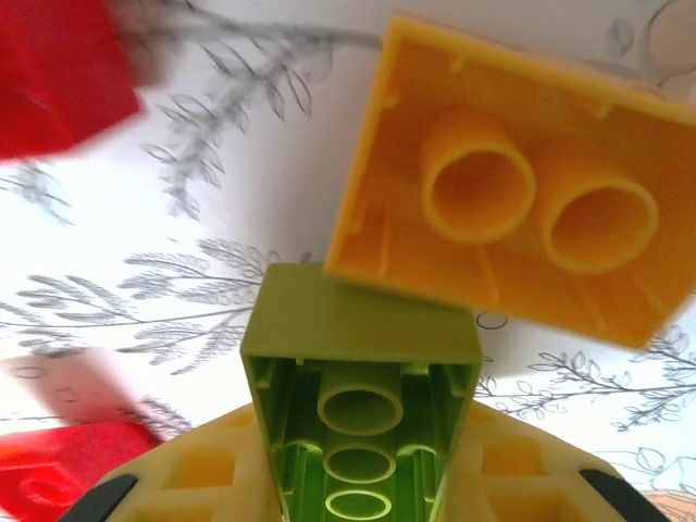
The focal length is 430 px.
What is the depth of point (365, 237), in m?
0.060
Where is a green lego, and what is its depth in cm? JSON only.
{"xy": [364, 381], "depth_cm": 6.3}
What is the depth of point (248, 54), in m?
0.065
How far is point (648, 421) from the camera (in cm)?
10.3
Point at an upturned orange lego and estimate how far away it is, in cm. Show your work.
Pixel: (522, 201)
Opposite edges: (500, 311), (565, 67)
Span in the image = √((565 - 500)² + (311 - 67)²) = 253 px
True span ≈ 3.3 cm
Depth = focal length × true span / span in the image = 430 × 3.3 / 253 = 5.6 cm
